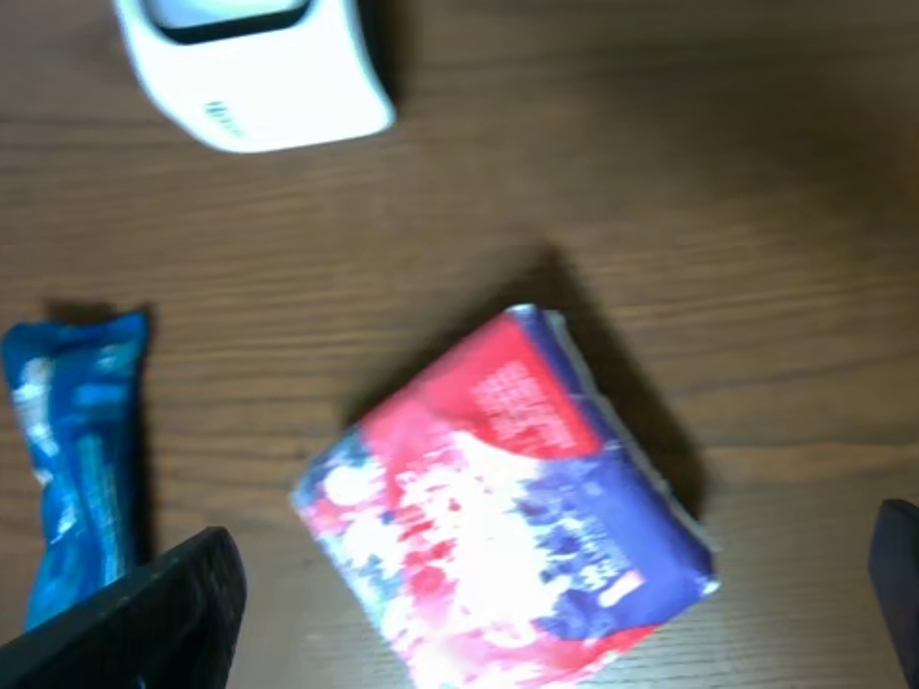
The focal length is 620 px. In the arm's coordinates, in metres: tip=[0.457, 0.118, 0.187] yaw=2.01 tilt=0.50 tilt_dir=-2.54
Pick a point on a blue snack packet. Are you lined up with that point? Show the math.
Blue snack packet: pixel (71, 364)
Going straight down, the gripper lands at: (572, 461)
Gap right in the image ≈ -0.227 m
Gap up in the image ≈ 0.034 m
Image right, in the arm's axes = (cos(yaw), sin(yaw)) = (cos(2.01), sin(2.01)) = (-0.425, 0.905)
Image up, in the arm's axes = (-sin(yaw), cos(yaw)) = (-0.905, -0.425)
Move = gap right × image right + gap up × image up = -0.227 × (-0.425, 0.905) + 0.034 × (-0.905, -0.425) = (0.066, -0.220) m
Target = tip + move = (0.457, 0.118) + (0.066, -0.220) = (0.523, -0.102) m
Distance to move = √(0.066² + (-0.220)²) = 0.230 m
Lined up (within 0.02 m)? 0.230 ≥ 0.02, so no
